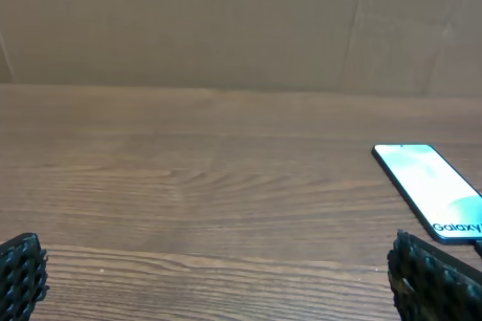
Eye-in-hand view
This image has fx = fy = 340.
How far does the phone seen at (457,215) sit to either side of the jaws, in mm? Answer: 241mm to the right.
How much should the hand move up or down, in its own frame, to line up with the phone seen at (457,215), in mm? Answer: 143mm down.
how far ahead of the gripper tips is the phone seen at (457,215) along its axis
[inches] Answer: Around 7in.
